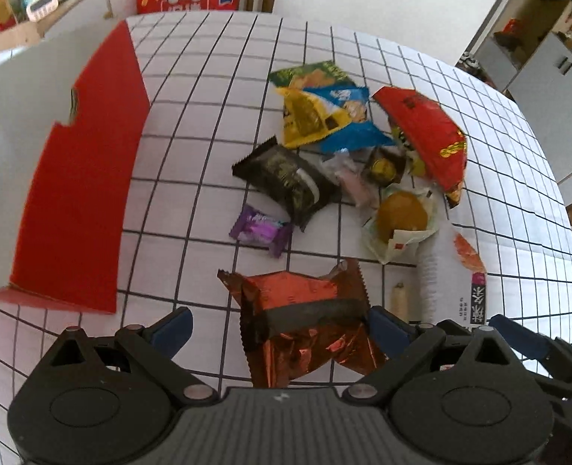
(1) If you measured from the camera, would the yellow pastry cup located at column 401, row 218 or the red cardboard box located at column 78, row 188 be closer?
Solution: the red cardboard box
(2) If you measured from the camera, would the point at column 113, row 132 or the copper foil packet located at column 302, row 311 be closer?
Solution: the copper foil packet located at column 302, row 311
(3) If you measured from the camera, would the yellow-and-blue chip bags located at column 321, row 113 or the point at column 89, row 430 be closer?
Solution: the point at column 89, row 430
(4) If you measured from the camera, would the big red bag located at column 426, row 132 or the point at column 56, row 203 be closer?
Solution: the point at column 56, row 203
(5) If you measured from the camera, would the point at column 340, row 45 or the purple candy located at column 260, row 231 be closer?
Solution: the purple candy located at column 260, row 231
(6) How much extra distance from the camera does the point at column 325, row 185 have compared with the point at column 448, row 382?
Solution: about 15.0cm
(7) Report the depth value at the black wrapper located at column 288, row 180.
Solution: about 19.0cm
